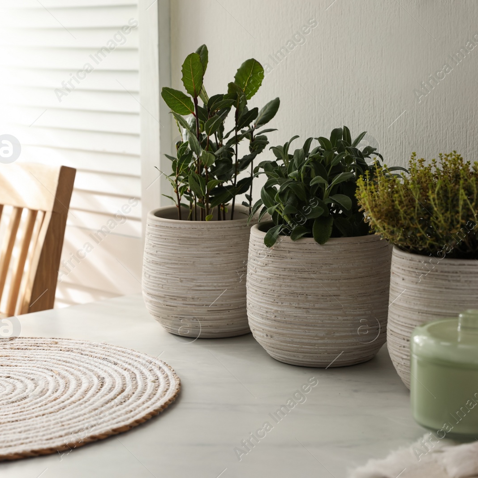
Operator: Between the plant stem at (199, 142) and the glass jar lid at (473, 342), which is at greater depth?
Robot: the plant stem
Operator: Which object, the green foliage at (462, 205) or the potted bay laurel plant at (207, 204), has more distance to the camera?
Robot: the potted bay laurel plant
